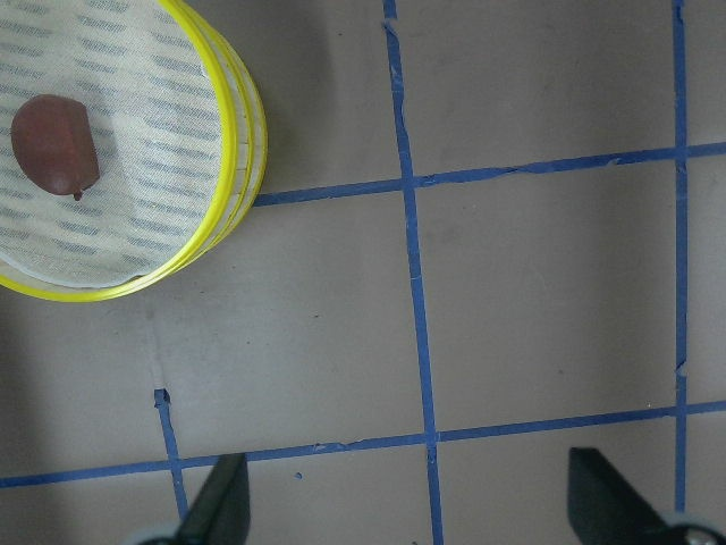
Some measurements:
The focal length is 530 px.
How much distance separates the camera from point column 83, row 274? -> 381 mm
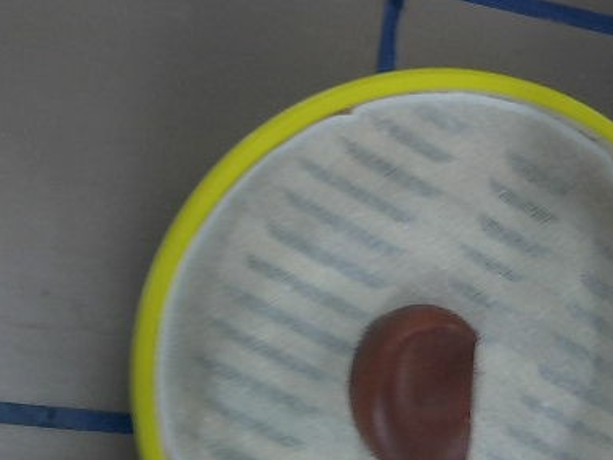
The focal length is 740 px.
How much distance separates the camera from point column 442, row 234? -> 296 mm
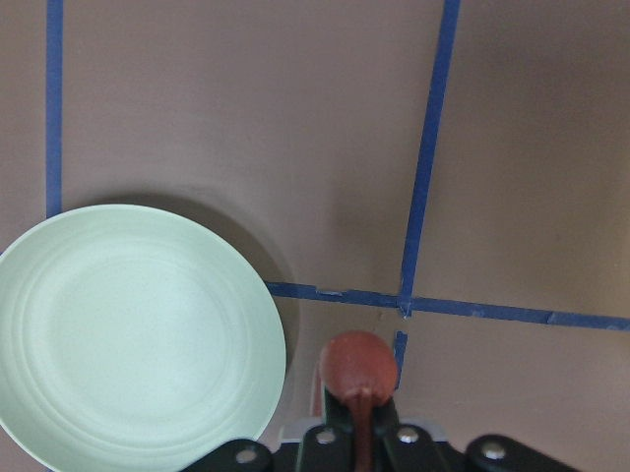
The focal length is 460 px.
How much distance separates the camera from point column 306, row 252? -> 311 mm
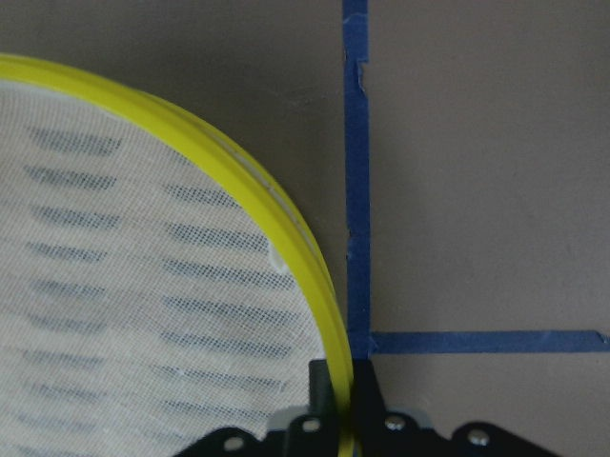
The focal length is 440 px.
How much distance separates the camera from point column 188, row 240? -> 159 mm
